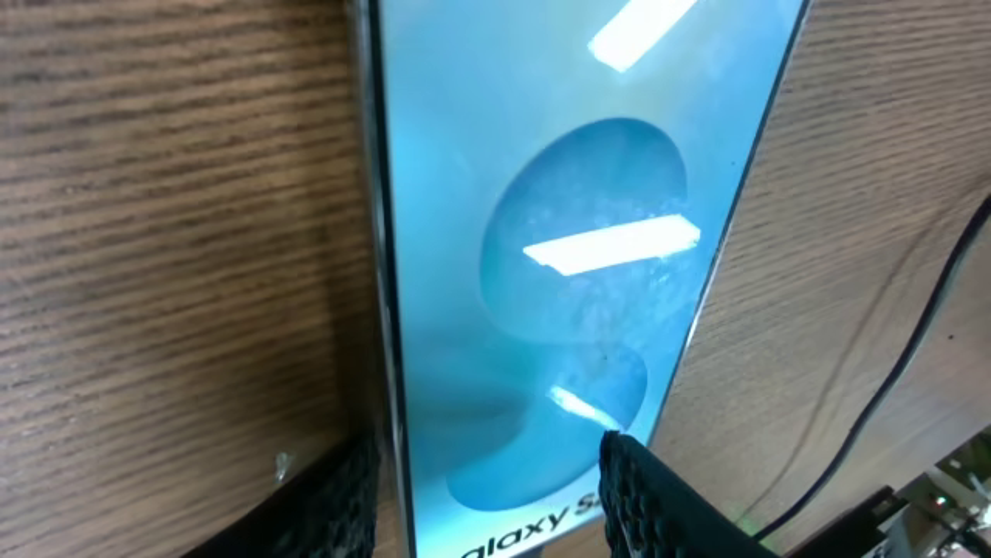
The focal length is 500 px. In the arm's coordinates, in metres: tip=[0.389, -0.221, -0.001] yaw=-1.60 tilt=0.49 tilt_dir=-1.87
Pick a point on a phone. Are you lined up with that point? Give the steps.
Phone: pixel (565, 113)
Where the gripper would land: (478, 436)
Gap right in the image: about 0.013 m
Gap up in the image: about 0.061 m
Image right, in the arm's axes = (cos(yaw), sin(yaw)) = (cos(-1.60), sin(-1.60)) = (-0.029, -1.000)
Image up, in the arm's axes = (-sin(yaw), cos(yaw)) = (1.000, -0.029)
Move = gap right * image right + gap up * image up = 0.013 * (-0.029, -1.000) + 0.061 * (1.000, -0.029) = (0.061, -0.015) m
New position = tip + move = (0.389, -0.221) + (0.061, -0.015) = (0.450, -0.236) m
Length of the move = sqrt(0.061^2 + (-0.015)^2) = 0.063 m
Lined up (within 0.02 m)? 0.063 >= 0.02, so no
